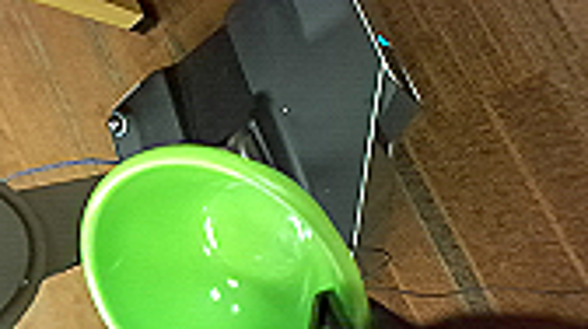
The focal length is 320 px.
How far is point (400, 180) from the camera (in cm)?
76.9
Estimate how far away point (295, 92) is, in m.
0.534
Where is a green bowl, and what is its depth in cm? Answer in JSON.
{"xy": [211, 246], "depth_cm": 17.3}
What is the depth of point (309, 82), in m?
0.523
